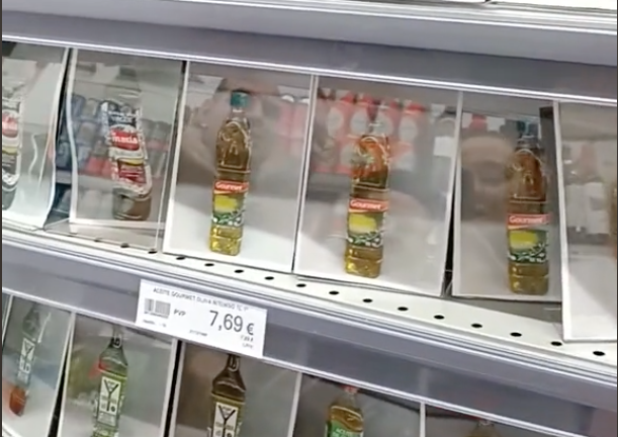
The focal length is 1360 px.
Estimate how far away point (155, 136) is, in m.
1.202
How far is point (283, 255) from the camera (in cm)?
111.7
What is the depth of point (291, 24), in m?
0.998
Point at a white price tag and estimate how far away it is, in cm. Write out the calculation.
Position in the image: (202, 319)
Opposite edges: (139, 301), (265, 336)
Apparent size = sqrt((265 - 139)^2 + (336 - 301)^2) = 131 px
Physical size ≈ 10.3 cm
Depth = focal length * physical size / apparent size = 1360 * 10.3 / 131 = 106.9 cm
